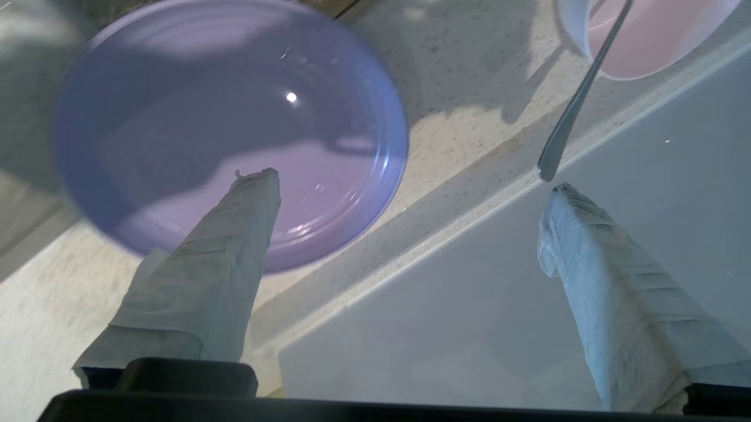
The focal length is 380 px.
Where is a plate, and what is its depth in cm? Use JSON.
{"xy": [223, 118], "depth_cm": 22.6}
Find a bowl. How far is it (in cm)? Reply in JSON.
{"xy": [658, 35], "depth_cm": 25.5}
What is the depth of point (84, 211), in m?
0.235
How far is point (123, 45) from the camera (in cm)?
19.1
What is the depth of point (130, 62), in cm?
19.8
